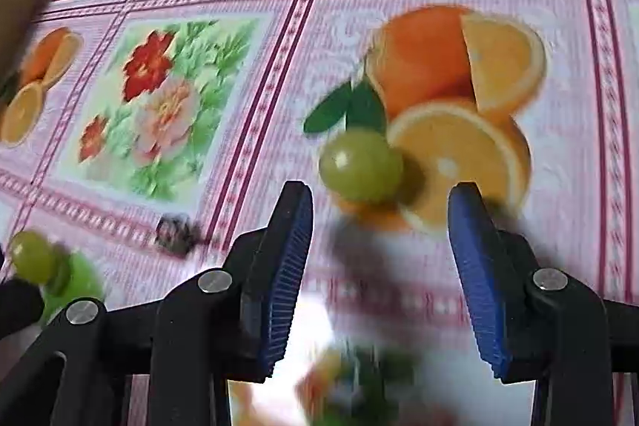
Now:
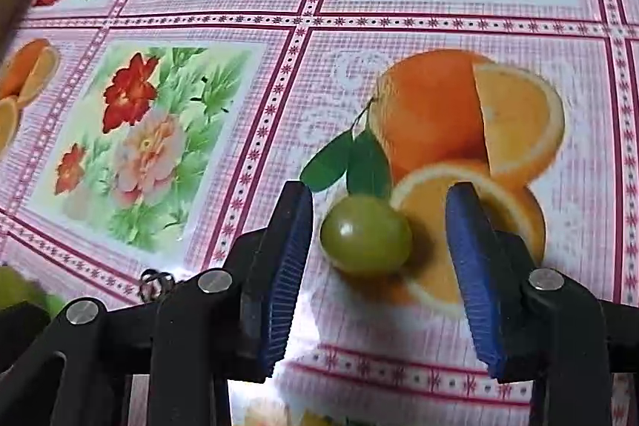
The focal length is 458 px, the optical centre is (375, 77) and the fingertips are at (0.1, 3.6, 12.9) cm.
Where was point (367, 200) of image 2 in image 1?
[363, 135]
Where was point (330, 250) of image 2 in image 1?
[329, 184]
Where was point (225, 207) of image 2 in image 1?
[237, 155]
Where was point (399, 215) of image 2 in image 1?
[393, 151]
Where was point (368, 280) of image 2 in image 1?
[364, 209]
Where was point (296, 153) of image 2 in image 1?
[300, 103]
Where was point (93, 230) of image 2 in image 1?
[114, 189]
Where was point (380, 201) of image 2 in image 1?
[376, 135]
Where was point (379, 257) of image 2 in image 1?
[375, 186]
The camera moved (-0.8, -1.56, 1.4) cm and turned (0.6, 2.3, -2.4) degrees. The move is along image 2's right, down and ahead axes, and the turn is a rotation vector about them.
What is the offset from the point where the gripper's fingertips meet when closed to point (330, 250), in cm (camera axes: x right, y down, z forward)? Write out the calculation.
Same point in image 1: (329, 184)
Lens distortion: too large to triangulate
Depth by eye ≈ 11.8 cm
Right of the camera ≈ -1.2 cm
Down from the camera ≈ 4.7 cm
From the fingertips = (right, down, depth) - fingertips = (-1.2, 4.7, 11.8) - (0.1, 3.6, 12.9) = (-1.3, 1.1, -1.1) cm
If I closed now, would that point be between the fingertips? yes
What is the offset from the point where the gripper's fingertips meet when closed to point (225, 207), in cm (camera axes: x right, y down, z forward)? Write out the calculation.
Same point in image 1: (237, 155)
Lens distortion: too large to triangulate
Depth by eye ≈ 14.3 cm
Right of the camera ≈ -5.0 cm
Down from the camera ≈ 4.4 cm
From the fingertips = (right, down, depth) - fingertips = (-5.0, 4.4, 14.3) - (0.1, 3.6, 12.9) = (-5.1, 0.8, 1.4) cm
If I closed now, would that point be between the fingertips? no
